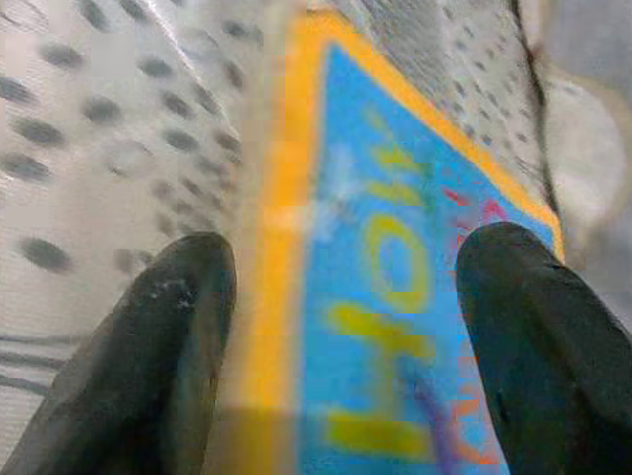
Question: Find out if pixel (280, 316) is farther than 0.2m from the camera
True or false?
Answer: False

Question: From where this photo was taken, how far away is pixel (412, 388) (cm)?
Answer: 14.4cm

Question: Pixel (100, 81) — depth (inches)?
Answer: 4.7in

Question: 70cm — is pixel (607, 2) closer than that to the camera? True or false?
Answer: True

